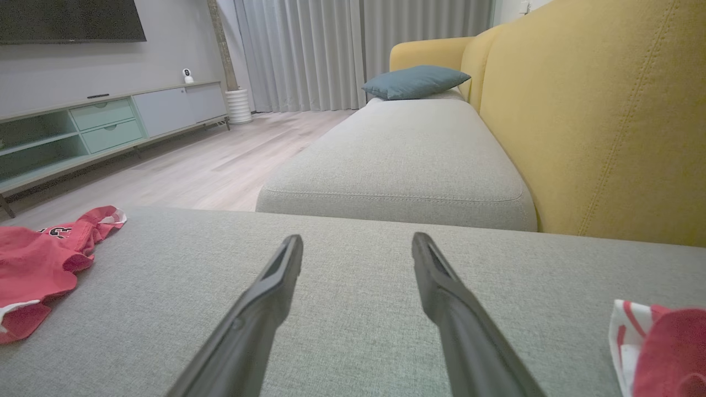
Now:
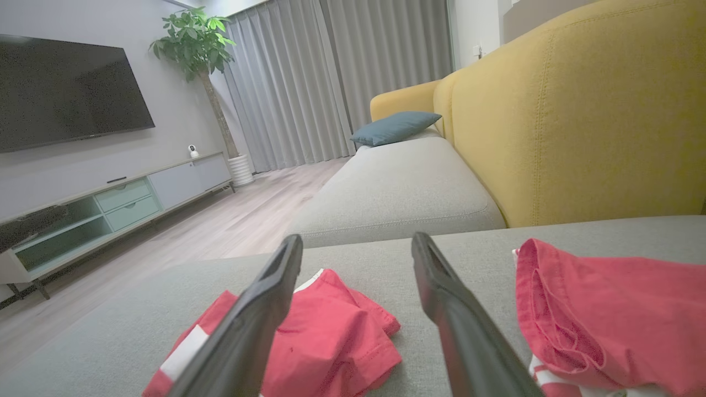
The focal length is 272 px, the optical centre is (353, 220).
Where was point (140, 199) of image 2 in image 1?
[122, 122]
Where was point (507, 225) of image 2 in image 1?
[540, 222]
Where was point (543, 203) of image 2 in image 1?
[604, 206]
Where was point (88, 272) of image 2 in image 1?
[60, 193]
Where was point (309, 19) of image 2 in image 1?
out of view
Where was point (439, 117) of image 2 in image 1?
[467, 77]
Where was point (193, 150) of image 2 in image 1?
[187, 75]
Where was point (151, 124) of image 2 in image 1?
[142, 38]
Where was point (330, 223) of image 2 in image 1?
[319, 183]
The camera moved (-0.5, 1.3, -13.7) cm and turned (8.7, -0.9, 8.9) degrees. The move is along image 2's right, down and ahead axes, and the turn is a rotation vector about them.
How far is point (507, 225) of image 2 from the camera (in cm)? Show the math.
In image 1: (540, 222)
Lens distortion: small
Corrected for the turn = (540, 222) rotated by (-8.7, 0.9, -8.9) degrees = (548, 234)
Shift in x = 548 - 507 = 41 px
Pixels from centre = 548 - 353 = 195 px
Depth = (focal length * move right - pixels from centre * move ahead) / shift = (272 * (-0.5) - 195 * (-13.7)) / 41 = (-136 - (-2671.5)) / 41 = 2535.5 / 41 = 61.8 cm
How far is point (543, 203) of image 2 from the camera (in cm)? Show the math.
In image 1: (604, 206)
Lens distortion: too large to triangulate
Depth ~ 49.7 cm
